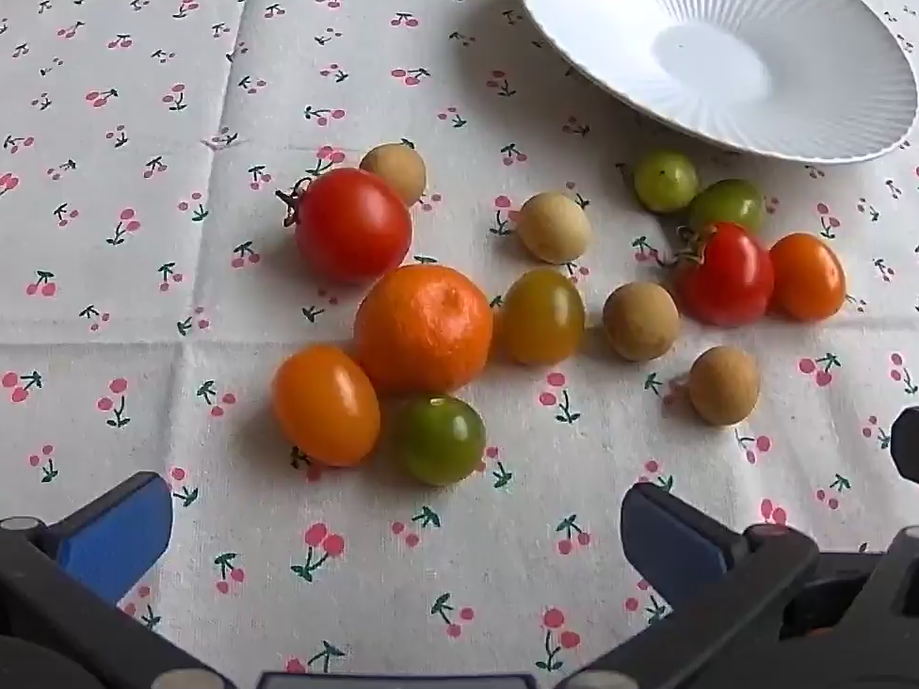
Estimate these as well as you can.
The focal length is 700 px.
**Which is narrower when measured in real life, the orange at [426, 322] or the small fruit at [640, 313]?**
the small fruit

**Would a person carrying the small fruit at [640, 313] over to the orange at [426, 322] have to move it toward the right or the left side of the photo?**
left

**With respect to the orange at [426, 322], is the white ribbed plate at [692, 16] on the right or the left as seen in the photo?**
right

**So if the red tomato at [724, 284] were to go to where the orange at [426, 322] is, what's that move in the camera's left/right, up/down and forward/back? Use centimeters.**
10.7 cm to the left, 1.3 cm down, 2.4 cm back

